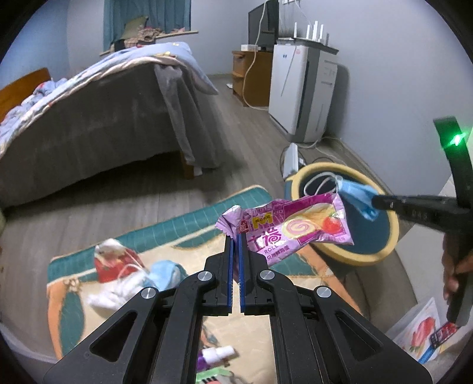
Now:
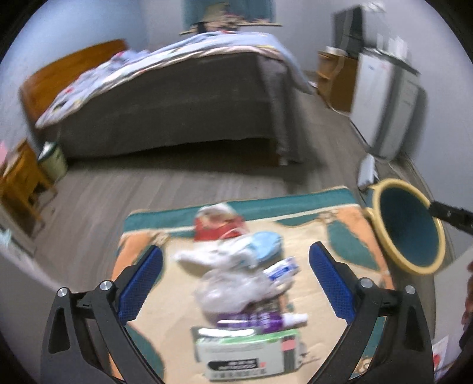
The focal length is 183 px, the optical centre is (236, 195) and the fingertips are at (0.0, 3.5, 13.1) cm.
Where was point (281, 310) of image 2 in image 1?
[203, 345]
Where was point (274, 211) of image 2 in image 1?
[171, 234]
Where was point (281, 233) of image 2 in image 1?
[182, 258]
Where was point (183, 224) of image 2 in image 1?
[89, 267]
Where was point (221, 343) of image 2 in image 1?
out of view
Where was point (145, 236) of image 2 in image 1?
[62, 285]
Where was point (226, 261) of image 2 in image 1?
[123, 303]
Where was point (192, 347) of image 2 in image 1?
out of view
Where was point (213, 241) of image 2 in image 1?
[114, 280]
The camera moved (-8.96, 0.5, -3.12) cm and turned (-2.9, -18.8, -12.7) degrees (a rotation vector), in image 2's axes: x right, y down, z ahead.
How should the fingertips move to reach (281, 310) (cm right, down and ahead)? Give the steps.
Match in image 1: (203, 345)
Lens distortion: too large to triangulate
Depth by eye ≈ 22.6 cm
Right of the camera ≈ 6.7 cm
Down from the camera ≈ 17.1 cm
From the fingertips = (right, down, depth) - fingertips = (6.7, 17.1, 22.6) - (0.0, 3.5, 13.1) = (6.7, 13.6, 9.5) cm
Would the fingertips close on that exact spot? no
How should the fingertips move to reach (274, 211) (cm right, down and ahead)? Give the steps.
Match in image 1: (171, 234)
Lens distortion: too large to triangulate
Depth by eye ≈ 33.5 cm
Right of the camera ≈ 7.0 cm
Down from the camera ≈ 3.1 cm
From the fingertips = (right, down, depth) - fingertips = (7.0, 3.1, 33.5) - (0.0, 3.5, 13.1) = (7.0, -0.4, 20.4) cm
Would the fingertips close on that exact spot? no
